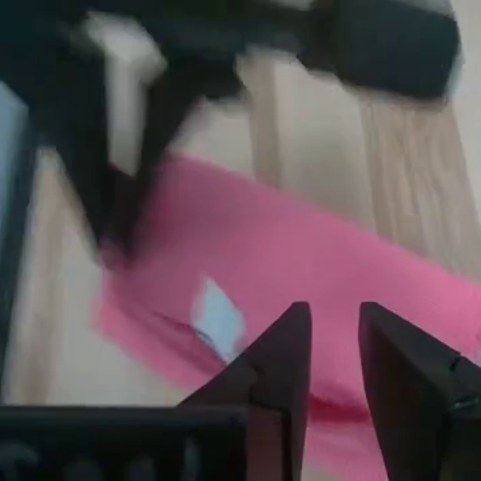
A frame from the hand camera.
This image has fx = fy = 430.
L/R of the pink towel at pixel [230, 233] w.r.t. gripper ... left
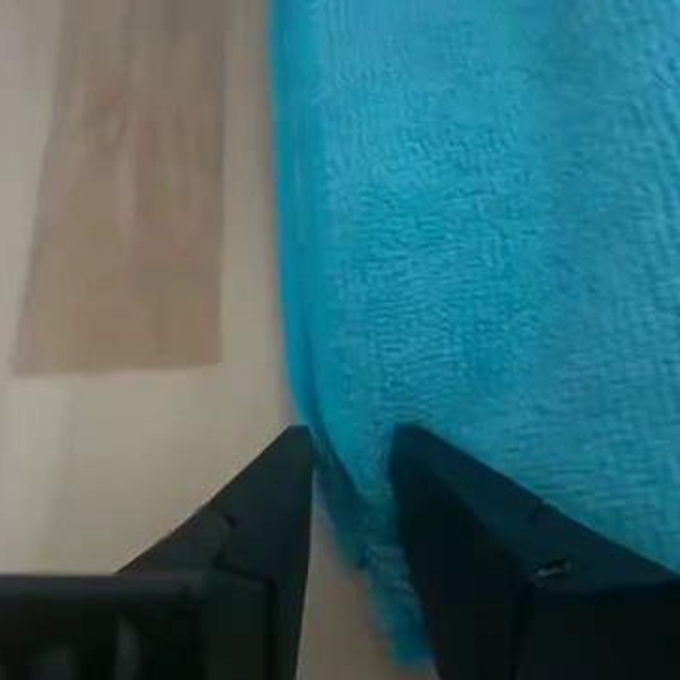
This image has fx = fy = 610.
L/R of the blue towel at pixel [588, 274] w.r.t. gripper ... right
